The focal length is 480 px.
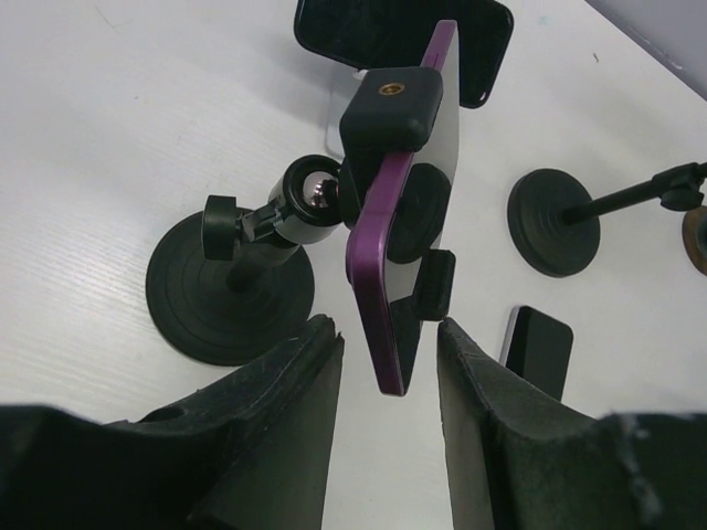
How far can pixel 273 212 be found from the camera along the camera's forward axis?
168mm

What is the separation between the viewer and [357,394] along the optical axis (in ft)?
1.202

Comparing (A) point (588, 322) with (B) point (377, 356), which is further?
(A) point (588, 322)

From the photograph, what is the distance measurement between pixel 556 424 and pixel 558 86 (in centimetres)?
54.3

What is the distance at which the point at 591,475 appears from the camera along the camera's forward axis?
3.1 centimetres

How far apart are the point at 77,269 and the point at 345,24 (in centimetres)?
23.3

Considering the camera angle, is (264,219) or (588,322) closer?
(264,219)

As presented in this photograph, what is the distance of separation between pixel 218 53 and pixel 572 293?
0.386 meters

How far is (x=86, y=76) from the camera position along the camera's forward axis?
13.65 inches

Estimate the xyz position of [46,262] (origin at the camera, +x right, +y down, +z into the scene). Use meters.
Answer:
(-0.189, -0.002, 0.316)

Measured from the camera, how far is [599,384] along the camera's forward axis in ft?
1.483

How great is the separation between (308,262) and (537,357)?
225 millimetres

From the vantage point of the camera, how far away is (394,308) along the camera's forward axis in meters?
0.128

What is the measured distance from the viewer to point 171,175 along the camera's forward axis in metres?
0.353

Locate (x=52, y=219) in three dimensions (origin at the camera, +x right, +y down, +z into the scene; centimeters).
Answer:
(-18.9, -2.9, 32.2)

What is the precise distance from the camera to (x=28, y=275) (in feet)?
1.021

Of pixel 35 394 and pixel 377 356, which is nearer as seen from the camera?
pixel 377 356
